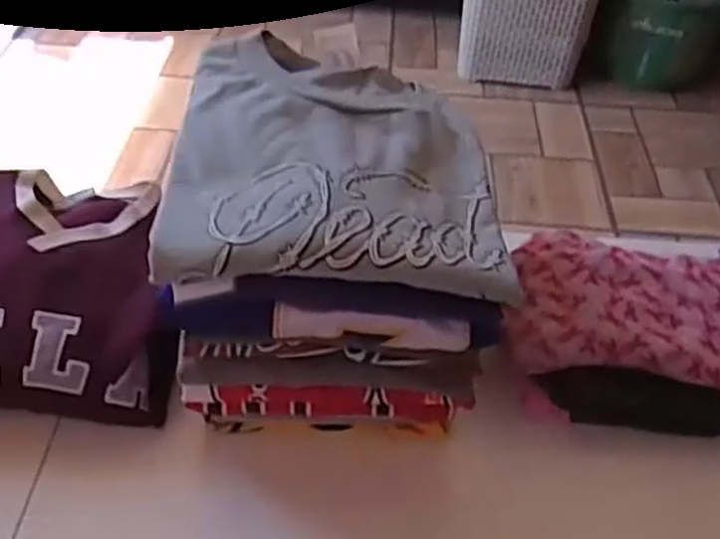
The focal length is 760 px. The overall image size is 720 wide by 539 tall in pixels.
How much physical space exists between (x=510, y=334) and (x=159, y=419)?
0.990 ft

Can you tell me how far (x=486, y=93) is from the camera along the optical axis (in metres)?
2.432

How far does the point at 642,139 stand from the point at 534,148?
1.100 feet

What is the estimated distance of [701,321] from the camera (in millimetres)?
649

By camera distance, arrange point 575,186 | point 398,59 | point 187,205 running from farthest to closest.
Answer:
1. point 398,59
2. point 575,186
3. point 187,205

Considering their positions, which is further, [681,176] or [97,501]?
[681,176]

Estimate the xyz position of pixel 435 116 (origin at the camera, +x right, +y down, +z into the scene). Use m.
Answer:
(0.061, -0.124, 0.623)

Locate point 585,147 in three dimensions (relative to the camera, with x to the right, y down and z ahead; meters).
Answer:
(0.642, -0.349, 2.212)

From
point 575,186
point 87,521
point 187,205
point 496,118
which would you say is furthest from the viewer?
point 496,118

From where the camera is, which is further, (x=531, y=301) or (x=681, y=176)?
(x=681, y=176)

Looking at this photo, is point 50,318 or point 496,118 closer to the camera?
point 50,318

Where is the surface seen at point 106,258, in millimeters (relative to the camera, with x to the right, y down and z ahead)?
(-221, -10, 656)

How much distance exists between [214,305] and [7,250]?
0.246 meters

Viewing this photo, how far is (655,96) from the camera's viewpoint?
2.330 metres

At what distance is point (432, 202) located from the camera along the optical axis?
1.774 feet

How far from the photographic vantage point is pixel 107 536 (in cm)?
60.3

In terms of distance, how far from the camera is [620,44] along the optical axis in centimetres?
233.5

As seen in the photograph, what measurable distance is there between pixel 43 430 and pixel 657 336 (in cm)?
51.3

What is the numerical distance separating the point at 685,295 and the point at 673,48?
1817 mm

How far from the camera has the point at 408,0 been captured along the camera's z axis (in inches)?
107.99

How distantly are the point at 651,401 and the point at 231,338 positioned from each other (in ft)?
1.149

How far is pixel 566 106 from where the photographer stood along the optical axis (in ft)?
7.782

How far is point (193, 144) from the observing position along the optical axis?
1.876 feet
